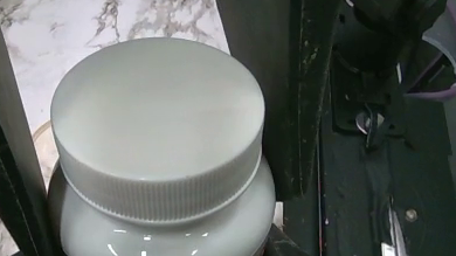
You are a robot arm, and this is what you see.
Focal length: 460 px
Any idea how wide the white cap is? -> 3.5 centimeters.
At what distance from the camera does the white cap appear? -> 7.9 centimeters.
